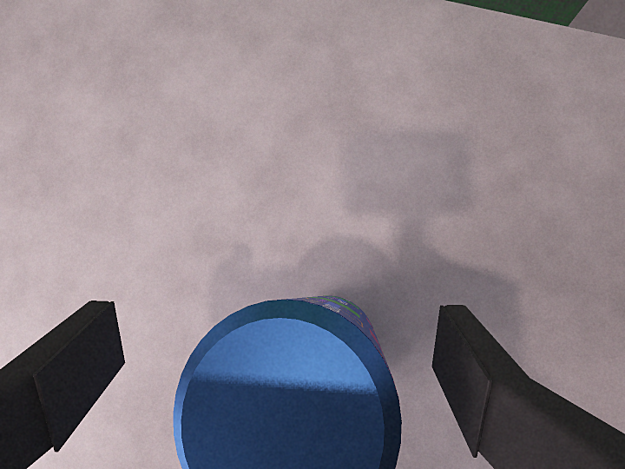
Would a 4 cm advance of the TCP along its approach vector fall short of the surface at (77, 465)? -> Yes
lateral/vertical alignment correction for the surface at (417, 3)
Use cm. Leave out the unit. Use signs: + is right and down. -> [+7.6, -12.6]
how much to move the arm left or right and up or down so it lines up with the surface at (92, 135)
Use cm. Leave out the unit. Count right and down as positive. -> [-14.2, -4.5]
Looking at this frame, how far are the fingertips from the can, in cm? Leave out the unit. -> 2.6
